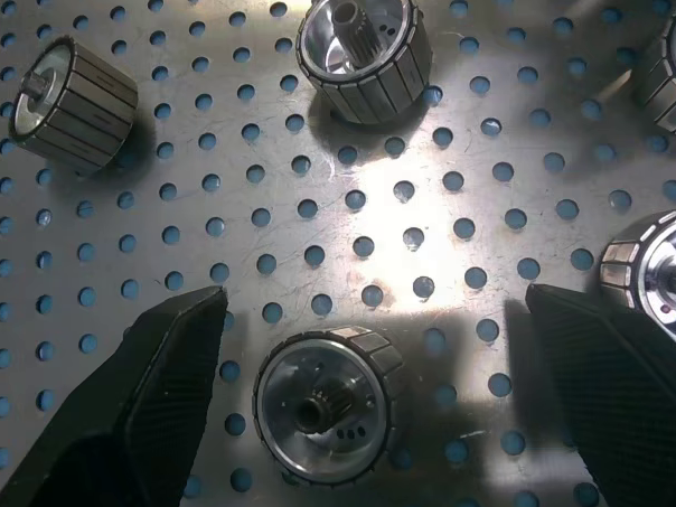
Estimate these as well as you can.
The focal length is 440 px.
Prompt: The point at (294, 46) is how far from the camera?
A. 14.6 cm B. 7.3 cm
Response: A.

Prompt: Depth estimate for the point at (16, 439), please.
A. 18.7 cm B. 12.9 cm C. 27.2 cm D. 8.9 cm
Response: B.

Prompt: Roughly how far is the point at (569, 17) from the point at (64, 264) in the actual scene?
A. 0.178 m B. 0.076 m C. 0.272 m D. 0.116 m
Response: A.

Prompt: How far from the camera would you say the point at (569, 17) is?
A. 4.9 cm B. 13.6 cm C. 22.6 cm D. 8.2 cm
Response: B.

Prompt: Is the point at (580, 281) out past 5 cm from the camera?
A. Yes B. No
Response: A.

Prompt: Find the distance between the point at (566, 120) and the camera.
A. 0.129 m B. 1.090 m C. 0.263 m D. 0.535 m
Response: A.

